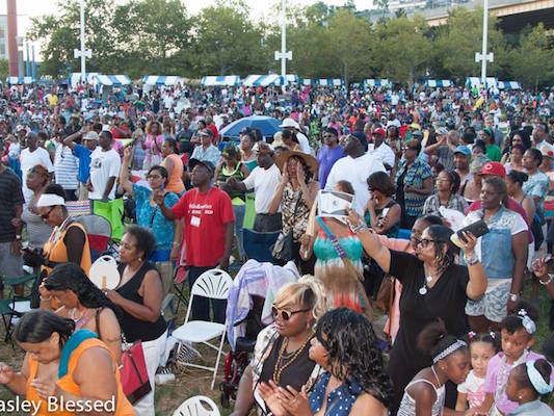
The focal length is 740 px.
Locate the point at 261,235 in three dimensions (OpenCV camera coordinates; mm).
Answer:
(-146, 258, 6883)

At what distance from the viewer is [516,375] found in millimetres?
3562

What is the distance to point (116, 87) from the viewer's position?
149 feet

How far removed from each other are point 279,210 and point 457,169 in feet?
6.98

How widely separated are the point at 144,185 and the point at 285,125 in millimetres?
5077

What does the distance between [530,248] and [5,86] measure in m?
47.5

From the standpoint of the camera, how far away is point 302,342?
11.1 ft

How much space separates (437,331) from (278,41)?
5328 centimetres

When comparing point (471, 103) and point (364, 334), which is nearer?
point (364, 334)

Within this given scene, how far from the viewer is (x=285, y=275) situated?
16.7 feet

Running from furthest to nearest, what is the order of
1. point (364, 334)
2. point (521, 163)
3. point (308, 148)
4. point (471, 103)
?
1. point (471, 103)
2. point (308, 148)
3. point (521, 163)
4. point (364, 334)

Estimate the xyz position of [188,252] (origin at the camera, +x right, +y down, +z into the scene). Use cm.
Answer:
(-78, 39, 649)

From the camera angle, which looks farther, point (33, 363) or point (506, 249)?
point (506, 249)

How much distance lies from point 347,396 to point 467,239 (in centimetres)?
122

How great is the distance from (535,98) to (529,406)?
128 feet

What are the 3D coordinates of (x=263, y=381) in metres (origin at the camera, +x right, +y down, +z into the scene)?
(-0.06, 0.78, 3.33)

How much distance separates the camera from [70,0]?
61731mm

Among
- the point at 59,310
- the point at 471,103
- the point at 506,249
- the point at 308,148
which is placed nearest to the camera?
the point at 59,310

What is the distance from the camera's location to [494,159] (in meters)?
10.3

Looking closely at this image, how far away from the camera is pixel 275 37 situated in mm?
55625

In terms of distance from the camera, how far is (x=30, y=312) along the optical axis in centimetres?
328

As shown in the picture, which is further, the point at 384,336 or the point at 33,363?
the point at 384,336

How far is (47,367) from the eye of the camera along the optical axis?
3.24 metres
